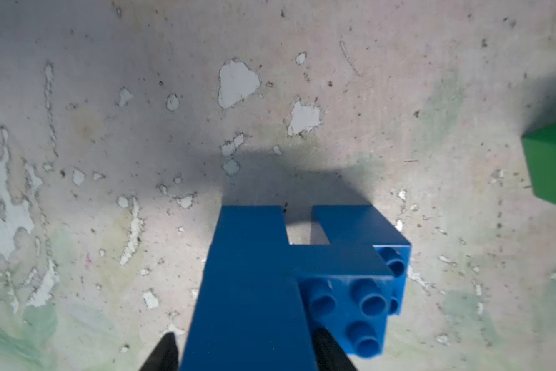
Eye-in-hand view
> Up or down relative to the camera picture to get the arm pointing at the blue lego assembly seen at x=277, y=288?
up
